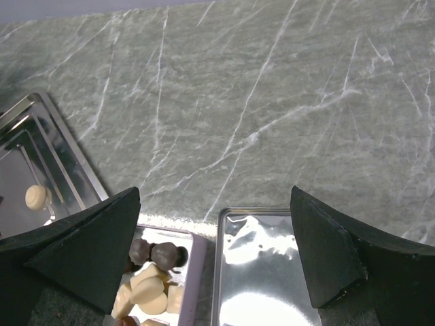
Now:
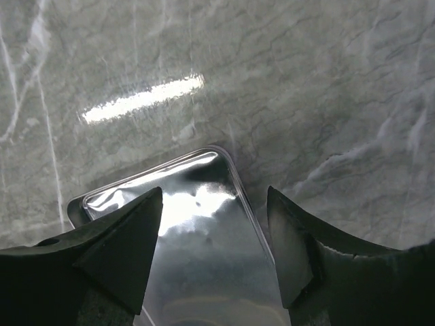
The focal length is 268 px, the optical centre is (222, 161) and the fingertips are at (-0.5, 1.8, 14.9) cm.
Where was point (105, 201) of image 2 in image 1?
[240, 221]
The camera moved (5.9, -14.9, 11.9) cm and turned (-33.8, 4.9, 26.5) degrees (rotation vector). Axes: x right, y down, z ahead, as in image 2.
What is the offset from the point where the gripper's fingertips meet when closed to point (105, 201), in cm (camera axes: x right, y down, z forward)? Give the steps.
Same point in image 1: (240, 221)
Lens distortion: small
Without the rotation = (240, 221) rotated by (33.8, -4.9, -26.5) degrees = (205, 53)
Parallax in y = 53 - 201 = -148 px
Pixels from centre = 53 - 161 = -108 px
Depth = (focal length * move down - pixels from centre * move ahead) / parallax = (268 * (-14.9) - (-108) * 11.9) / (-148) = (-3993.2 - (-1285.2)) / (-148) = -2708 / (-148) = 18.3 cm
Right of the camera = (x - centre x) * depth / focal length = (105 - 222) * 18.3 / 268 = -8.0 cm
Down from the camera = (y - centre y) * depth / focal length = (201 - 161) * 18.3 / 268 = 2.7 cm
From the fingertips = (right, down, depth) - fingertips = (-8.0, 2.7, 18.3) - (-0.5, 1.8, 14.9) = (-7.5, 0.9, 3.4) cm
Is that point where the fingertips would close? no
